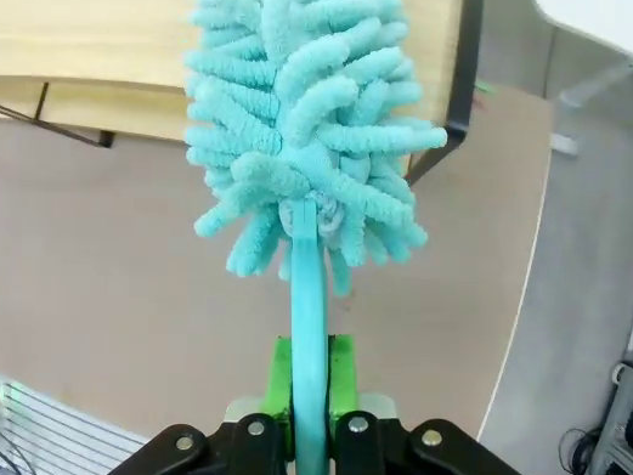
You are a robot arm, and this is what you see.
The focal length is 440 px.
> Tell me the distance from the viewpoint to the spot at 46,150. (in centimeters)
57.9 cm
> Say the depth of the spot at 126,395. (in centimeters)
57.0 cm
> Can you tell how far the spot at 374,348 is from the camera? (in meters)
0.544 m
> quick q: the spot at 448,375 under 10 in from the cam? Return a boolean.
False
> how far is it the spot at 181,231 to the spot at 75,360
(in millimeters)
267 mm
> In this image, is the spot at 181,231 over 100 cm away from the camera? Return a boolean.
False
